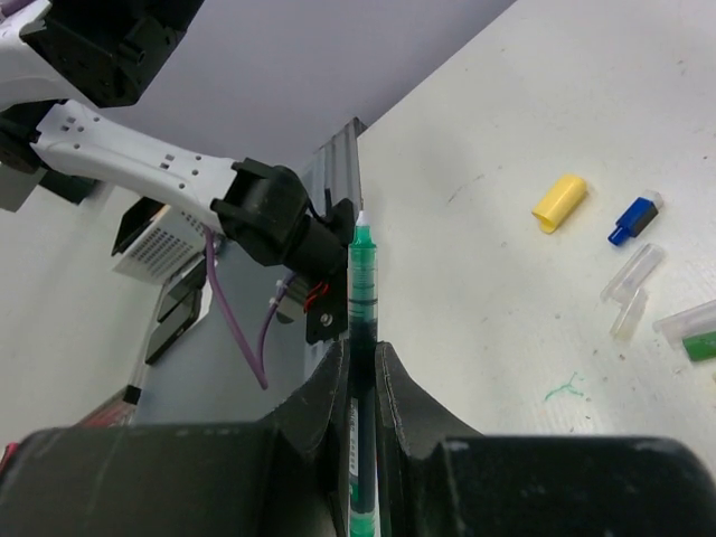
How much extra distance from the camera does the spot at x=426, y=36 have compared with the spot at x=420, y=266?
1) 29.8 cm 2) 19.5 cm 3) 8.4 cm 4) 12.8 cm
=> 2)
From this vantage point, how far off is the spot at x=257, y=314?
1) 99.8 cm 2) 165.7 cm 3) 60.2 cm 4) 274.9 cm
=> 3)
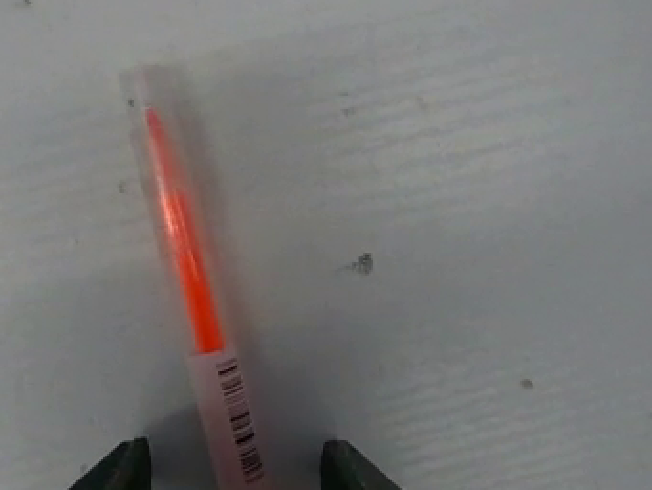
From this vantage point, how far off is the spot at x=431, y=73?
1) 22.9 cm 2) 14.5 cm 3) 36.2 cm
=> 2)
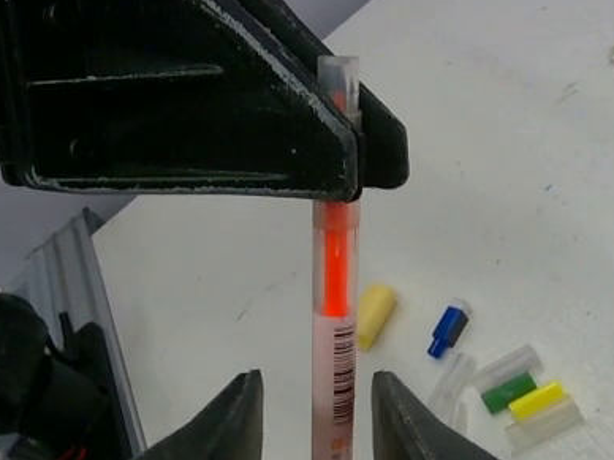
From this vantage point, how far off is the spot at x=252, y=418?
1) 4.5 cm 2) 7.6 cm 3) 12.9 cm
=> 3)
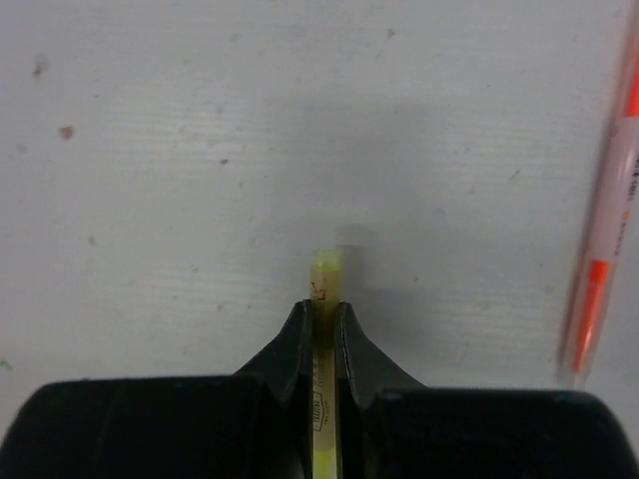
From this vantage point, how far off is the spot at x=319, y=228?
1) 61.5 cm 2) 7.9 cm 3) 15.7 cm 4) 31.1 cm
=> 3)
